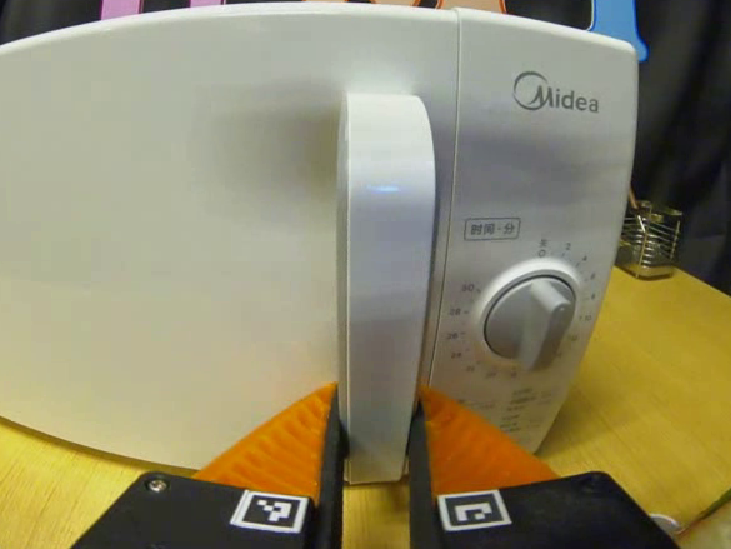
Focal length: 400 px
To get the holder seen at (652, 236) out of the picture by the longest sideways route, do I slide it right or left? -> left
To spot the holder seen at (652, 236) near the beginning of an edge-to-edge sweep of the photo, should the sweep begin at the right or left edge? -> right
